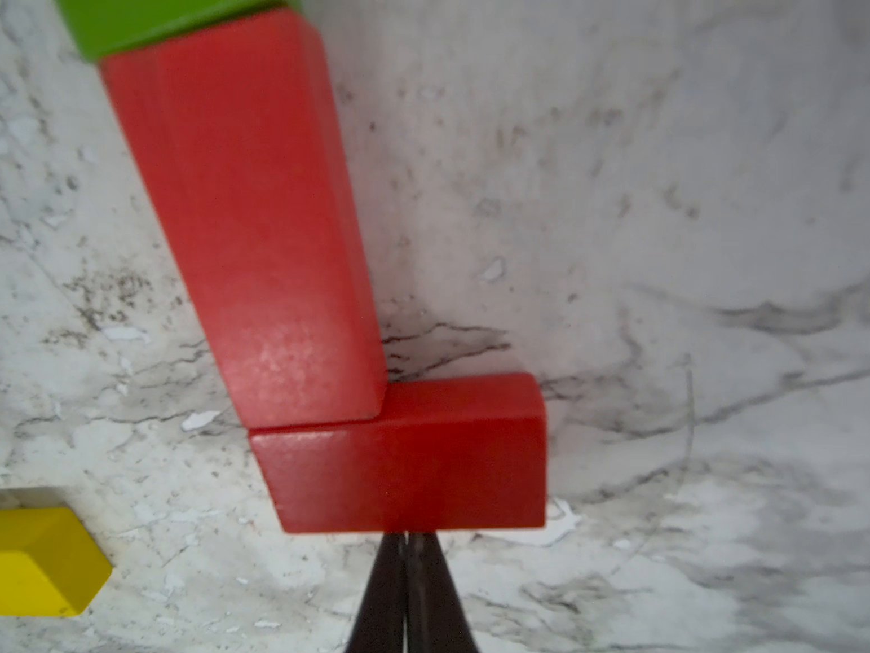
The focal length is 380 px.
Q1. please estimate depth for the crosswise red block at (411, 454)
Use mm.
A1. Around 74 millimeters

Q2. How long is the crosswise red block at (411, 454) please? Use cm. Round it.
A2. Around 6 centimeters

